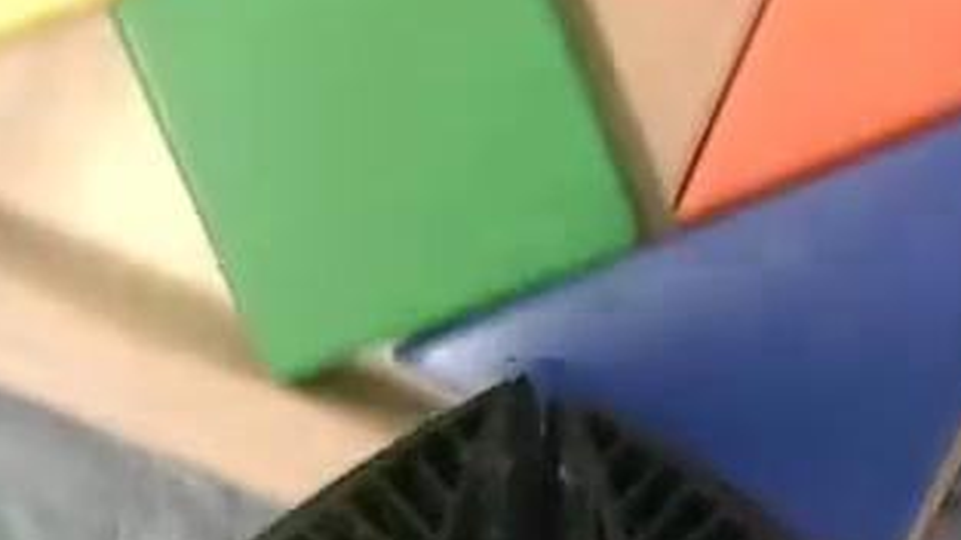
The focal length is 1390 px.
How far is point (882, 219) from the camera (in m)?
0.12
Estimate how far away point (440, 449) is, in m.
0.11
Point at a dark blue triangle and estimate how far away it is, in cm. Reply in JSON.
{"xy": [802, 339], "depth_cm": 12.4}
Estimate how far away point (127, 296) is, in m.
0.13
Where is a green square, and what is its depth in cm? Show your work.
Position in the image: (373, 99)
Edges: (192, 192), (566, 46)
Size in pixels = √((566 - 192)² + (192 - 46)²) = 401 px
Actual size ≈ 3.5 cm
Distance = focal length · actual size / size in pixels = 1390 · 3.5 / 401 = 12.1 cm
